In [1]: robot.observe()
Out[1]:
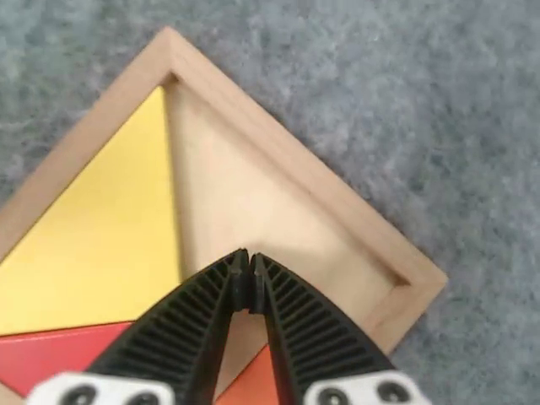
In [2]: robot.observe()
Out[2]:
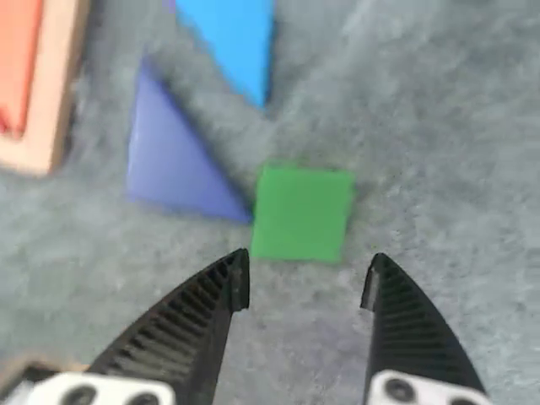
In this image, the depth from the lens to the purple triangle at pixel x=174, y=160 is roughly 5.3 in.
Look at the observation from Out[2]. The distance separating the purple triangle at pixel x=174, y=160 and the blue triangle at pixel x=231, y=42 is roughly 1.7 in.
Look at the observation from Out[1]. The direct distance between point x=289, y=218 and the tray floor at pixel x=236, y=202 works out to 0.7 in.
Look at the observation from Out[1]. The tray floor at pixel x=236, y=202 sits 5.0 in from the camera.
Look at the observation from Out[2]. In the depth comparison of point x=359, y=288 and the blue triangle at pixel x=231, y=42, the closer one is the blue triangle at pixel x=231, y=42.
